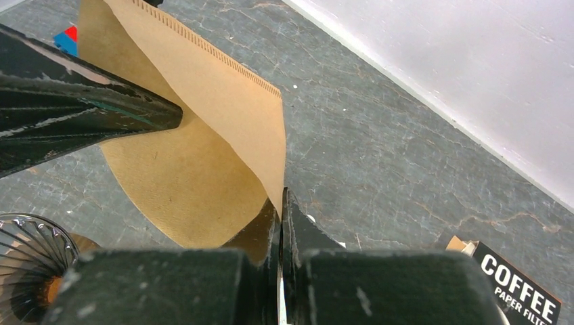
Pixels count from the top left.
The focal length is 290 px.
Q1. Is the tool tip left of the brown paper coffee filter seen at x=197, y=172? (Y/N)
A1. N

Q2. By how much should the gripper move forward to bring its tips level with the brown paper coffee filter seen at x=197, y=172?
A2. Around 0.6 centimeters to go.

